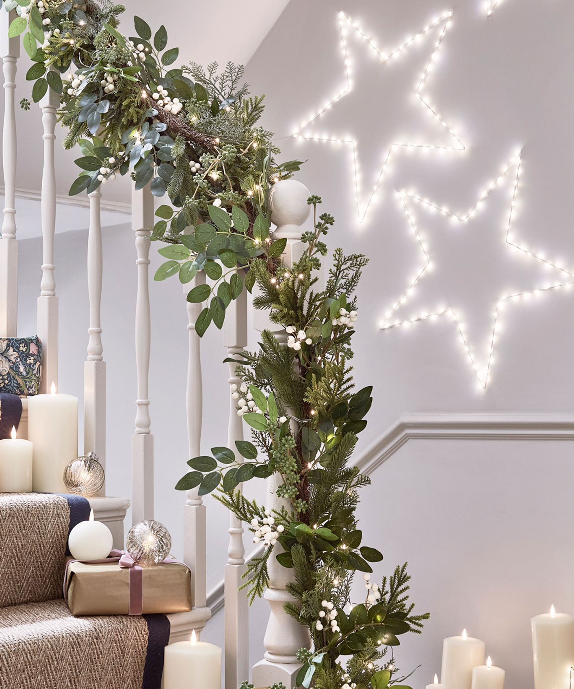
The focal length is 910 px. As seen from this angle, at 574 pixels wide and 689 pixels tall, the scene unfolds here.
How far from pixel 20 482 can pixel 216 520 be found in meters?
1.64

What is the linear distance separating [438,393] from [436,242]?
43 cm

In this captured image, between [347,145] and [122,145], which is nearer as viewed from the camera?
[122,145]

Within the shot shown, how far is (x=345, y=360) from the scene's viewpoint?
1.42 meters

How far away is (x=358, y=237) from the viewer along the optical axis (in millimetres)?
2744

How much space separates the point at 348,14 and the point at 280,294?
170 cm

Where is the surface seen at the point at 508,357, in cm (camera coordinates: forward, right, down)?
(244, 59, 3)

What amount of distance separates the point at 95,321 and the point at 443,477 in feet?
3.97

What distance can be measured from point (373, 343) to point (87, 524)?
139 cm

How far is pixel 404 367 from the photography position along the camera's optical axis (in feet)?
8.63

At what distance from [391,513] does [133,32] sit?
1668mm

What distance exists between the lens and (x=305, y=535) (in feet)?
4.54

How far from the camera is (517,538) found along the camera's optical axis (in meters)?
2.39

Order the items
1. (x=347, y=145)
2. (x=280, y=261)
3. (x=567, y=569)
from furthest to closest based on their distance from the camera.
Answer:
(x=347, y=145) → (x=567, y=569) → (x=280, y=261)

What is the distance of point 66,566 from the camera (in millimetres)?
1481

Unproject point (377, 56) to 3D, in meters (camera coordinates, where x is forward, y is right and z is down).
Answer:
(2.74, 0.27, -0.87)

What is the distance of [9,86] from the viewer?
5.97 feet

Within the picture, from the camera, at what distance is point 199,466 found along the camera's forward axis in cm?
143

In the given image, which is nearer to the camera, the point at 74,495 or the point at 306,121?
the point at 74,495

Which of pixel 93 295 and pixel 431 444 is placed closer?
pixel 93 295

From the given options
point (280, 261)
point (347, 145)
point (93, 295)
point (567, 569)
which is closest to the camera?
point (280, 261)

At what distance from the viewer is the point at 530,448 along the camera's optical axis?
239 centimetres

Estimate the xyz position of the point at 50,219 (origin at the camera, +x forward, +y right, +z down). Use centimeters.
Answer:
(177, -46, -25)
